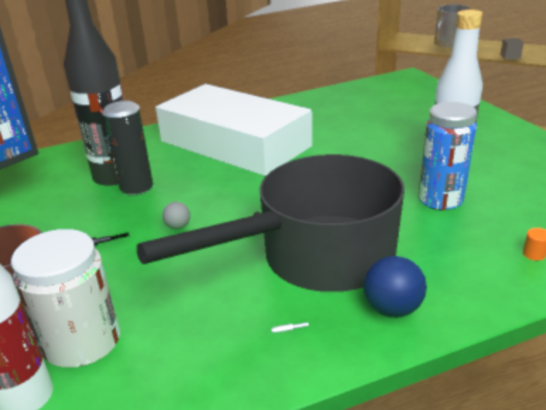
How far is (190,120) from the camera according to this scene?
1.00 meters

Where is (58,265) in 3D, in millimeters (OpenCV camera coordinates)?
(-203, 57, 552)

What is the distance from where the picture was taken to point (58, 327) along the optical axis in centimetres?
56.8

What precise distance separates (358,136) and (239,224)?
1.560 feet

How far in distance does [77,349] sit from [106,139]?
0.41 m

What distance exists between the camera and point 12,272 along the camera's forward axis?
1.962ft

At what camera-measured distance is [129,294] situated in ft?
2.31

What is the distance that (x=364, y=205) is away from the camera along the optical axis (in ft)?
2.63

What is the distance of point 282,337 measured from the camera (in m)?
0.63

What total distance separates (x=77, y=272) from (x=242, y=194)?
1.256ft

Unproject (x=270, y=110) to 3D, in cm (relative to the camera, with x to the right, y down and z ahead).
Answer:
(-0.5, -15.3, 100.1)

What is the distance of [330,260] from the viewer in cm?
66.9

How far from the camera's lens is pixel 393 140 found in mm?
1034
